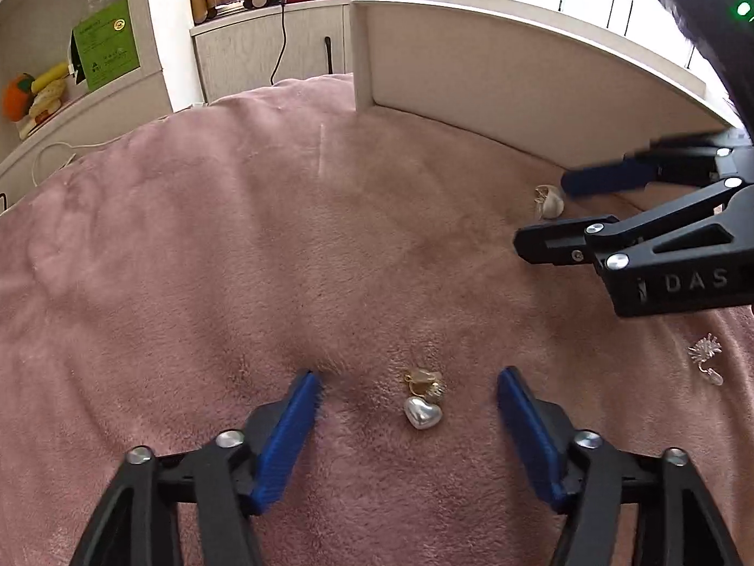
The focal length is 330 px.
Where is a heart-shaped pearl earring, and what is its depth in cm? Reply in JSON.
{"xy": [423, 411], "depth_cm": 11.1}
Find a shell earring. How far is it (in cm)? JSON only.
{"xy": [549, 201], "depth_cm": 17.3}
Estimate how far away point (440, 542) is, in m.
0.086
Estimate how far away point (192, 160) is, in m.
0.207
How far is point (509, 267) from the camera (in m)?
0.154
